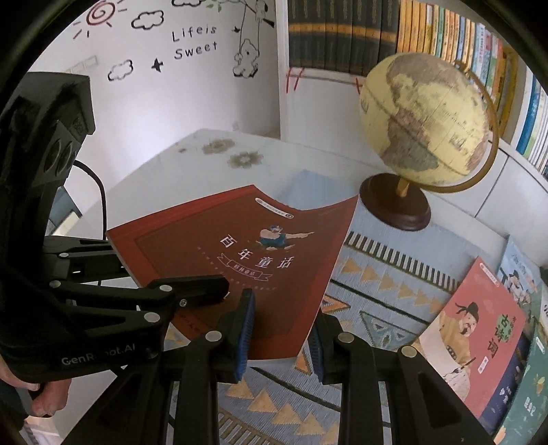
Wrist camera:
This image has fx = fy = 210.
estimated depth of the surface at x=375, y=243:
27.3 cm
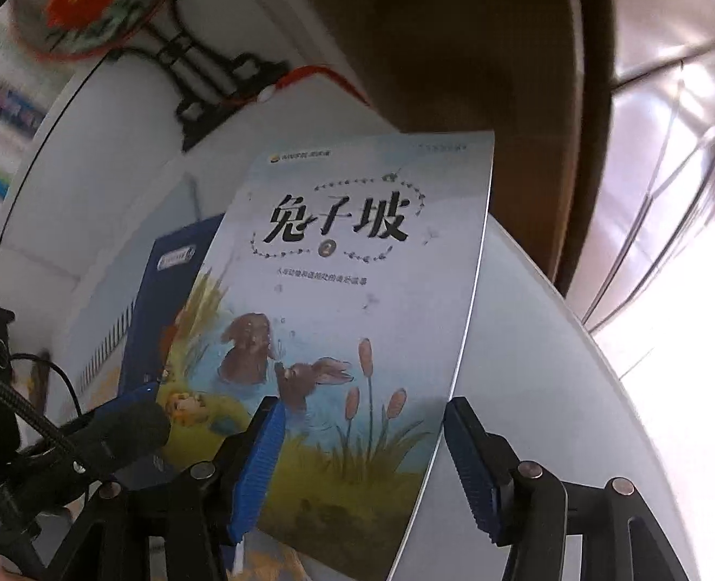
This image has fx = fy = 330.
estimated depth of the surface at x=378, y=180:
17.8 cm
